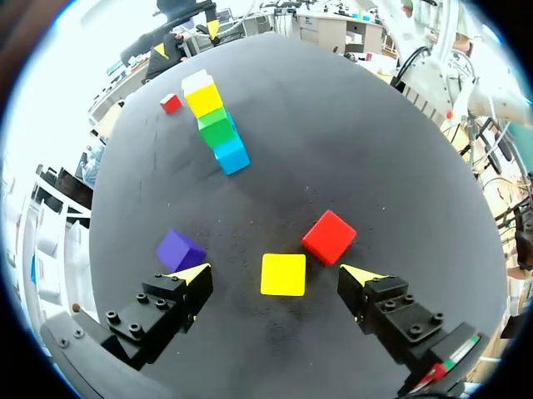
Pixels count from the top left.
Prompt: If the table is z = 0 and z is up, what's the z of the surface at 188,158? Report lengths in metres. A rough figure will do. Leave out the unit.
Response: 0.00

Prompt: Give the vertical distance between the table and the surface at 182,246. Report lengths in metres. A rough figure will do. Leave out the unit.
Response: 0.03

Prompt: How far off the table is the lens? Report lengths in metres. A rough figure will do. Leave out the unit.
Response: 0.16

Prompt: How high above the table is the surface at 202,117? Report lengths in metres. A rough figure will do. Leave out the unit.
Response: 0.06

